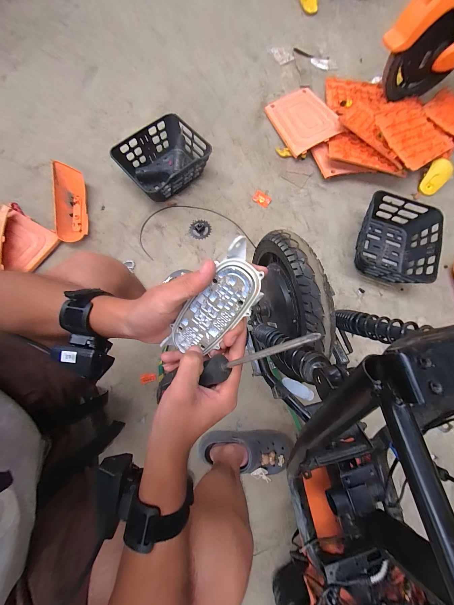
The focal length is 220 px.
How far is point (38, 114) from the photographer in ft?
3.42

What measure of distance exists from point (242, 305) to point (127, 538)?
24.0cm

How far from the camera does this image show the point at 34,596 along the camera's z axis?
256mm

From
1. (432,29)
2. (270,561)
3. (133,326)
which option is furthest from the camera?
(432,29)

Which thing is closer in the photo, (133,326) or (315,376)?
(133,326)

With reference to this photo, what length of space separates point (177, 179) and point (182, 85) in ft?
2.19

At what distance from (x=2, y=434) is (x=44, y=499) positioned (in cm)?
13.1

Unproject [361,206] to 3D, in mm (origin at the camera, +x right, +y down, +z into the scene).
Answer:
(561, -402, 917)

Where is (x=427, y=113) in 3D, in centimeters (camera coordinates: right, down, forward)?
(90.1, -84.8, 98.6)

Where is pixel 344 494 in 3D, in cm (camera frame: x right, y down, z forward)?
(21.7, 35.4, 40.4)

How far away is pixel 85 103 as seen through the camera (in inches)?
41.51

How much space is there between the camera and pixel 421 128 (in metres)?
0.94

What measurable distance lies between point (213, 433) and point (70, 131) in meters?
1.44

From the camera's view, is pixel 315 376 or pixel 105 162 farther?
pixel 105 162

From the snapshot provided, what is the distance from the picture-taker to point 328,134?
0.94 m

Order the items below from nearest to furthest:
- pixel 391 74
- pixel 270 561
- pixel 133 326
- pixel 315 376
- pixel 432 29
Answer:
pixel 133 326 → pixel 315 376 → pixel 270 561 → pixel 432 29 → pixel 391 74

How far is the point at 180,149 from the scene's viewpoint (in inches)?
35.61

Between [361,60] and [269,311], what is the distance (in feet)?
4.94

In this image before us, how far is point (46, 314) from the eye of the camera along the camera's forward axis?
0.26 meters

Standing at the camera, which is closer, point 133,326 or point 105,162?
point 133,326

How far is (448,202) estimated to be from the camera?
0.97 meters

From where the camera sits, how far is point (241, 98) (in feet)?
3.48

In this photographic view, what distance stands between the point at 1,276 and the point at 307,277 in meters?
0.46
